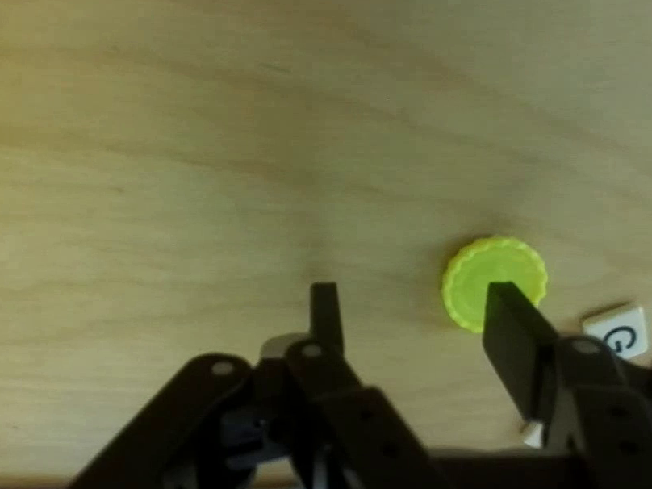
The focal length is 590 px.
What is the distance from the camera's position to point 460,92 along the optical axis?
0.158m

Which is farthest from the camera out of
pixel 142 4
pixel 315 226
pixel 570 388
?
pixel 315 226

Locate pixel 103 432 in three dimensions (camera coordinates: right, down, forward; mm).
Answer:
(-72, 60, 188)

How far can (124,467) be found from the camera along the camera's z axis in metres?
0.090

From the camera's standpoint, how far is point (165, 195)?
0.522 feet

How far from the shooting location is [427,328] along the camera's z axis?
0.187 m

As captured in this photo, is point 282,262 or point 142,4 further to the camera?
point 282,262

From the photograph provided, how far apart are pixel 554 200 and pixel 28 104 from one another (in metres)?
0.145

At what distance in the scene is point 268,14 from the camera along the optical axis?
0.473ft

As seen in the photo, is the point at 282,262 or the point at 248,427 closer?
the point at 248,427

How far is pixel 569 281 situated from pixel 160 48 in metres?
0.137

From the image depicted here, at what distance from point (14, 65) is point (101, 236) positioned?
0.048 m

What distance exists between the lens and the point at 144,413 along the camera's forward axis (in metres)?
0.103

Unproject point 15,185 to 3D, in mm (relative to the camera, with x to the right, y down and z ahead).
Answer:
(-82, -15, 153)

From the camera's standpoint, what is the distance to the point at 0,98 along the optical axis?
0.144 meters

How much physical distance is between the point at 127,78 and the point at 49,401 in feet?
0.339

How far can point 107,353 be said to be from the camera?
17.7 cm

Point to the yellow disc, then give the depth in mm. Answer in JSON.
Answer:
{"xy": [478, 274], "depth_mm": 175}
